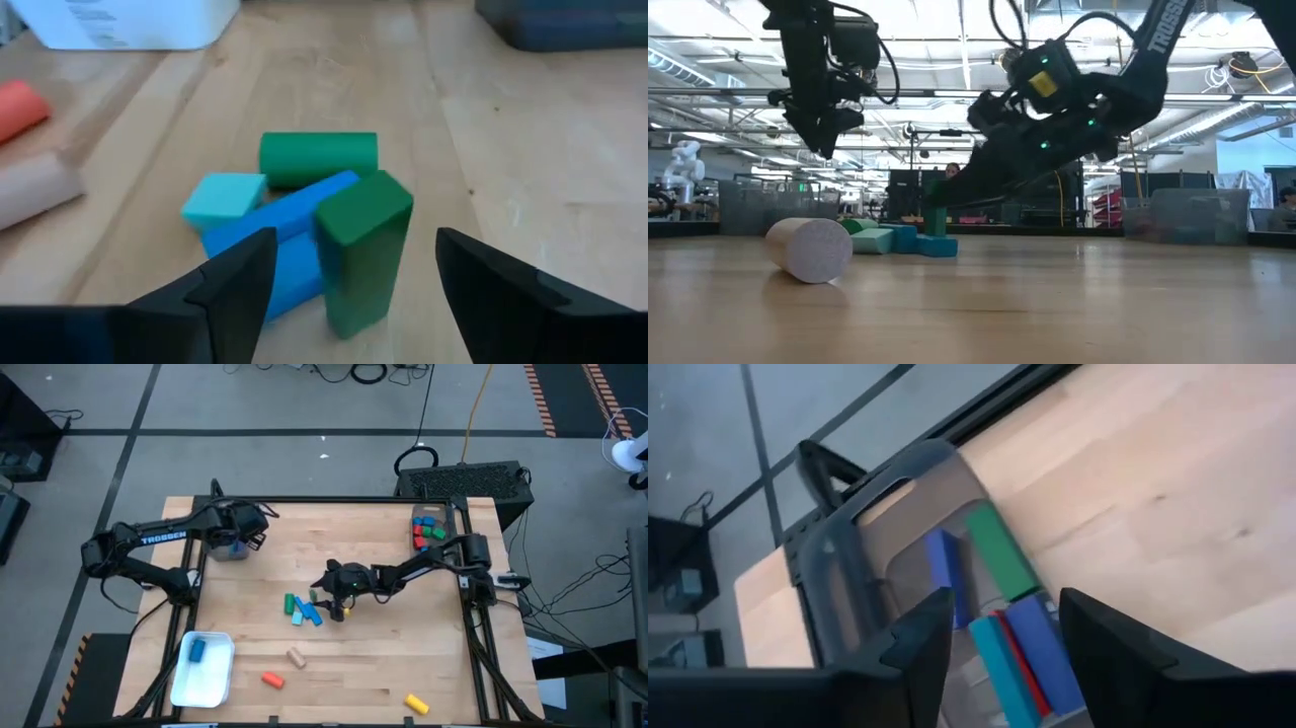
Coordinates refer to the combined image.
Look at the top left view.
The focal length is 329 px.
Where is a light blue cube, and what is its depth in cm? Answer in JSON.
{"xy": [223, 198], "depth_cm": 16.0}
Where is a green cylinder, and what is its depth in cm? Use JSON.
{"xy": [318, 157], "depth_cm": 16.7}
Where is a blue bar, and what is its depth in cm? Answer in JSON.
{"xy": [292, 210], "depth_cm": 14.8}
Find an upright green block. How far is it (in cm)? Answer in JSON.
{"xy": [361, 252], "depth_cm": 8.6}
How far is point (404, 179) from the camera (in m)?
0.186
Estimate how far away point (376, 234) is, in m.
0.084
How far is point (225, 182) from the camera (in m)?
0.168
